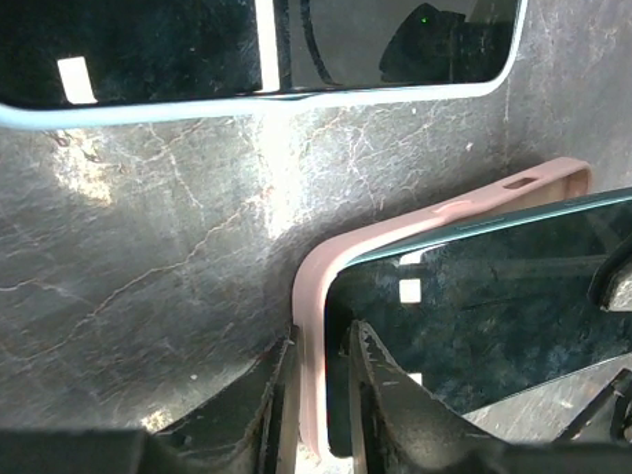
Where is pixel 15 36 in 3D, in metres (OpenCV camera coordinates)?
(-0.043, -0.029, 0.080)

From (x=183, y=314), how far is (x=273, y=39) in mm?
64

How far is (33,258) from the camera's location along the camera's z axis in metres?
0.101

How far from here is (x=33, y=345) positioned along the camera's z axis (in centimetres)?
10.5

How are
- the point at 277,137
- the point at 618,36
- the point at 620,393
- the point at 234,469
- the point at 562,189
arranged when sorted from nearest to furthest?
the point at 234,469
the point at 277,137
the point at 562,189
the point at 618,36
the point at 620,393

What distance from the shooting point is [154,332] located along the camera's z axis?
0.400 feet

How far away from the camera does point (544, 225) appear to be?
0.545 ft

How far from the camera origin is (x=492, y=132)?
191mm

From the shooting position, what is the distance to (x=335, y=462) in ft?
0.536

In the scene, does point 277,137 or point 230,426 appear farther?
point 277,137

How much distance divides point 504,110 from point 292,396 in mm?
127

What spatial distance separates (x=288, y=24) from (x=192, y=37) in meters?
0.022

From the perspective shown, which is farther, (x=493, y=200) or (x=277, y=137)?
(x=493, y=200)

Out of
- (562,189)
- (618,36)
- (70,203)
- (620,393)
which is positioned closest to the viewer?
(70,203)

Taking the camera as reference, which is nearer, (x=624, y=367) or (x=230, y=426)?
(x=230, y=426)

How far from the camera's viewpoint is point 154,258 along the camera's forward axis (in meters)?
0.117

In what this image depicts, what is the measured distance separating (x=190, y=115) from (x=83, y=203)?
0.088 feet

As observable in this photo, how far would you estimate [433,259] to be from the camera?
0.501 feet

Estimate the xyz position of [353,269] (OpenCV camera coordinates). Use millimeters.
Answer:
(10, 9, 142)

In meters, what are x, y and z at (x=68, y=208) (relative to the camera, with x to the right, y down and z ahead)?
(-0.046, -0.005, 0.102)

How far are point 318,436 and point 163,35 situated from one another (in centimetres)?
11.4

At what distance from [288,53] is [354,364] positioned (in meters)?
0.071

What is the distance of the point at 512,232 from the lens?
16.2cm
